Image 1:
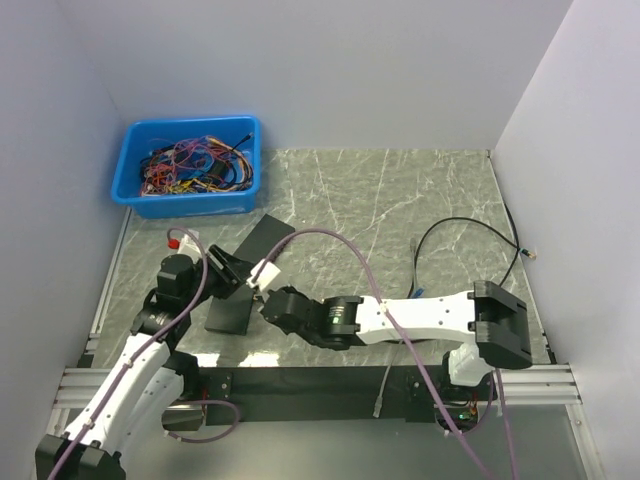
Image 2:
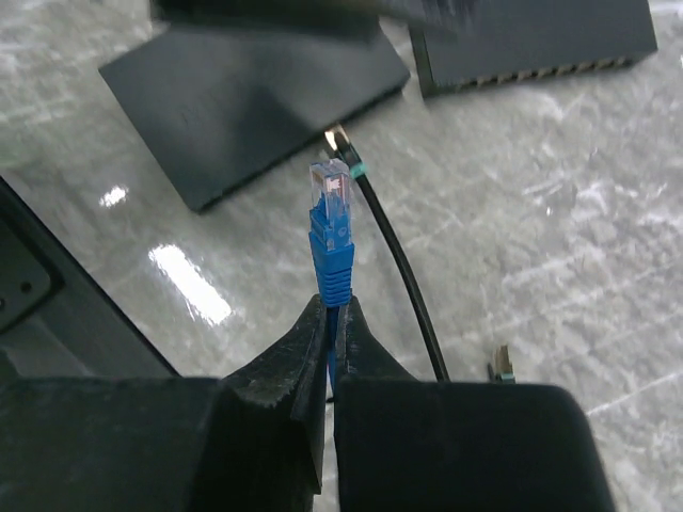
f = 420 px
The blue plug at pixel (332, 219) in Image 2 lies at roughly 0.114 m from the camera.
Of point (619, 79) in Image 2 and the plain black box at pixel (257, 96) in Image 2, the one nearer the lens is the plain black box at pixel (257, 96) in Image 2.
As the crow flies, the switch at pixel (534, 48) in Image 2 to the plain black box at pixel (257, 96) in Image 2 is 0.179 m.
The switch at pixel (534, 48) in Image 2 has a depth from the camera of 0.269 m.
